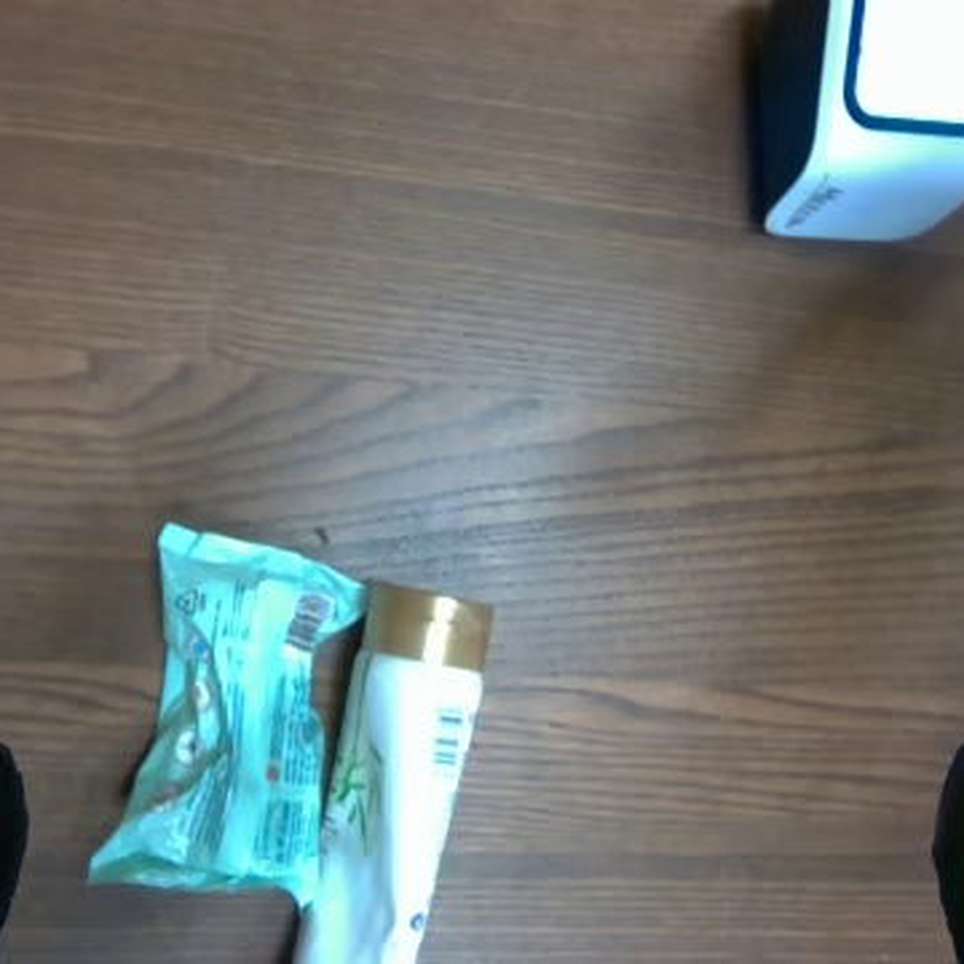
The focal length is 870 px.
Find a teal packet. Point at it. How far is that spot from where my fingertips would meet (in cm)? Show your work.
Where the fingertips would meet: at (460, 792), depth ≈ 9.5 cm
Teal packet: at (215, 831), depth ≈ 30.3 cm
Ahead = object depth - fingertip depth = 30.3 - 9.5 = 20.8 cm
Right of the fingertips ≈ -8.8 cm
Down from the fingertips ≈ 8.7 cm
Straight-line distance = √(ahead² + right² + down²) = √(20.8² + (-8.8)² + 8.7²) = 24.2 cm
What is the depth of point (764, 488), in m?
0.397
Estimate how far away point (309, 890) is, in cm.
31.1
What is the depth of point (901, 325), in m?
0.421
